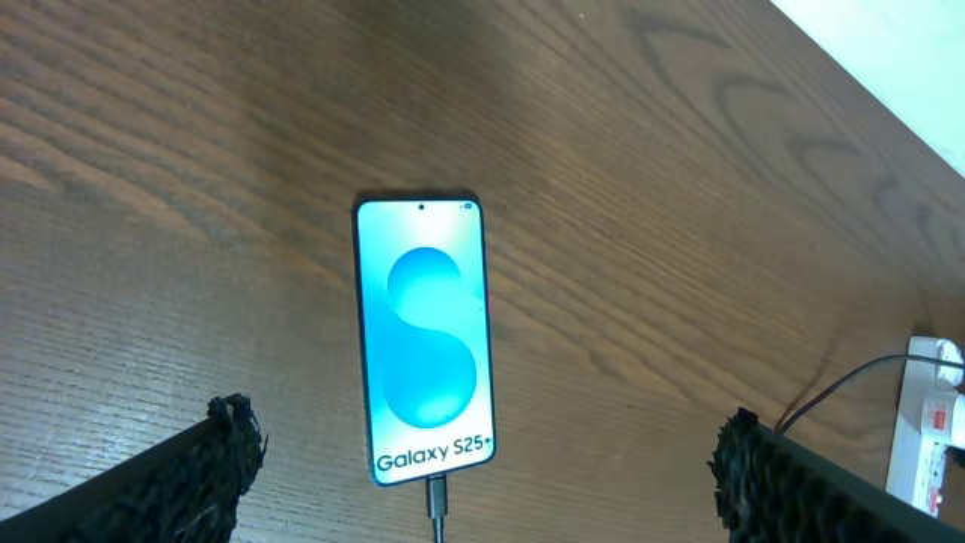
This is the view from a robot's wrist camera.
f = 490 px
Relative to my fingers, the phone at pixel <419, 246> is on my left.
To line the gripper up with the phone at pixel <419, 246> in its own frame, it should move 3.7cm to the left and 3.5cm down.
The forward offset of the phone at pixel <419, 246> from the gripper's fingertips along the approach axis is 18.1cm.
